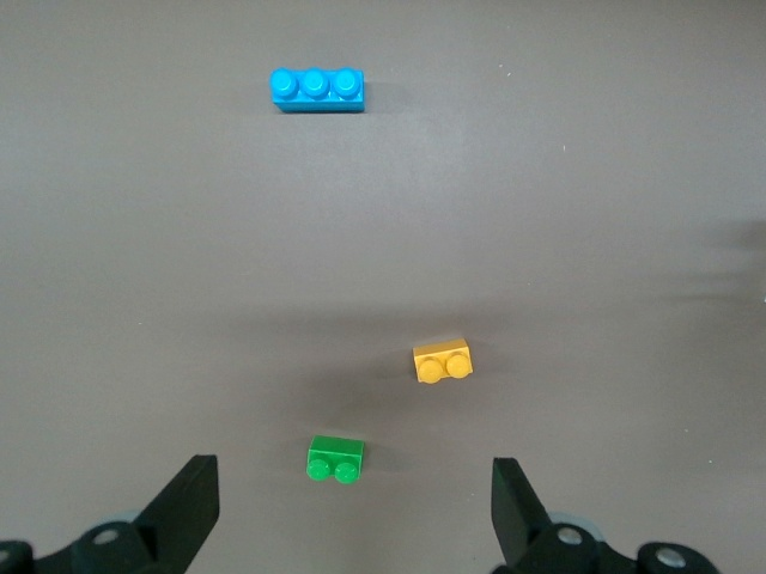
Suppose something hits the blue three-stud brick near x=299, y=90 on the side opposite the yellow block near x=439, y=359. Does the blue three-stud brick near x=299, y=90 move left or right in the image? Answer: Right
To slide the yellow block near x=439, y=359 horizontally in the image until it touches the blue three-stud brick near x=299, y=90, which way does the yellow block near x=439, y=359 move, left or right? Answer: Left
